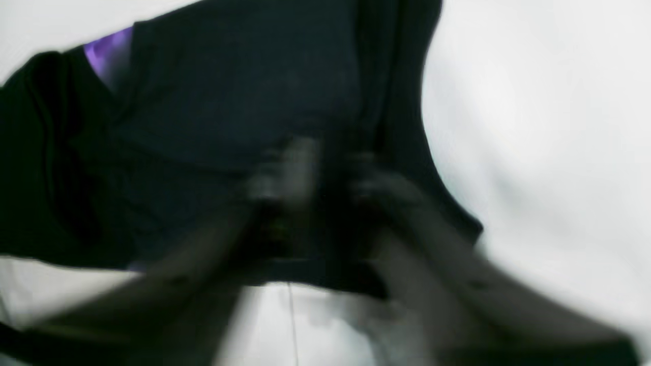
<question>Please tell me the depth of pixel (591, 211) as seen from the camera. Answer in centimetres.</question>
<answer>15.4 centimetres.</answer>
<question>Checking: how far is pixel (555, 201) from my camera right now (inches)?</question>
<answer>6.2 inches.</answer>
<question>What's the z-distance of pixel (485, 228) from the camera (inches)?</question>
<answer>6.6 inches.</answer>
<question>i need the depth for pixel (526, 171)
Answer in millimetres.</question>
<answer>161 millimetres.</answer>
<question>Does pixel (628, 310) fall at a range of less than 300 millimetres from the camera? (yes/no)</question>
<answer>Yes.</answer>
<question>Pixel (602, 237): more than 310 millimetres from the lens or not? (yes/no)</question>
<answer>No.</answer>
